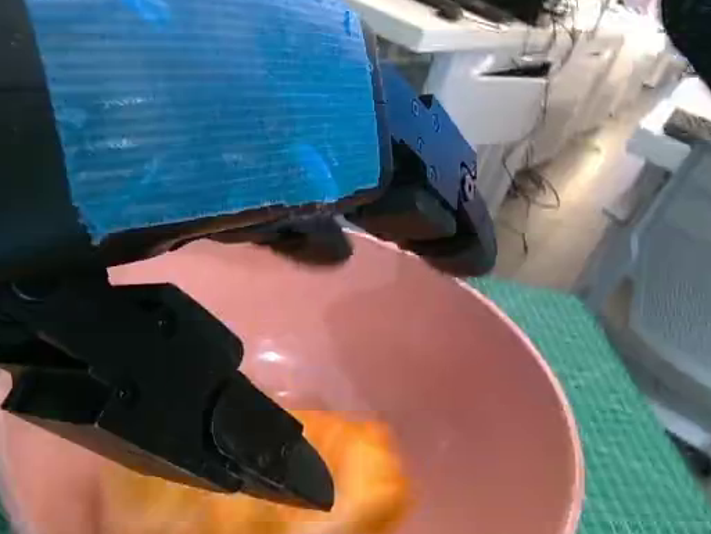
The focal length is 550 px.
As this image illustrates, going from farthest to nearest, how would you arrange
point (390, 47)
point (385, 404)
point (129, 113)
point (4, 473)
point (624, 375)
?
1. point (390, 47)
2. point (624, 375)
3. point (385, 404)
4. point (4, 473)
5. point (129, 113)

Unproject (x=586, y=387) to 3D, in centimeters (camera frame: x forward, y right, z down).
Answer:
(37.8, 16.6, 8.7)

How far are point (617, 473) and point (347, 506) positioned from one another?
8.31 inches

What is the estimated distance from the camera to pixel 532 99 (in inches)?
60.05

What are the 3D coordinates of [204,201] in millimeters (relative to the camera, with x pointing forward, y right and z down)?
(63, -17, -7)

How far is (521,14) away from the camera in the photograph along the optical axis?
1380 millimetres

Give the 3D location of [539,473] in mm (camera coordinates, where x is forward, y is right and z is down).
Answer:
(203, 71, 79)

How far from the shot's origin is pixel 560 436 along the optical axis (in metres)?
0.209

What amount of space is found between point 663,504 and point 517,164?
4.928ft

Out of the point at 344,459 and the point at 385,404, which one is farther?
the point at 385,404

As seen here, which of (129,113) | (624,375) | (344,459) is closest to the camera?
(129,113)

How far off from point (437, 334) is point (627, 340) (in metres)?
0.852

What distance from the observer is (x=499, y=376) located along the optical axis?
0.816 feet

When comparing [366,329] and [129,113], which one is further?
[366,329]

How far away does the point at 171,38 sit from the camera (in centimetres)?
5.8

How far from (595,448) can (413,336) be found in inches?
5.94

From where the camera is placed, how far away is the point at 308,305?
28.2 centimetres

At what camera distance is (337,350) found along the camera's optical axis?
0.287m

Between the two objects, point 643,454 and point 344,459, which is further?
point 643,454

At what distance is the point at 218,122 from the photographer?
0.063 metres

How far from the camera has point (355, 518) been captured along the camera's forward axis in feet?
0.607

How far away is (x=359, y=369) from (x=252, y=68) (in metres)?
0.232

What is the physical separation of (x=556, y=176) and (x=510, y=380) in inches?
87.12
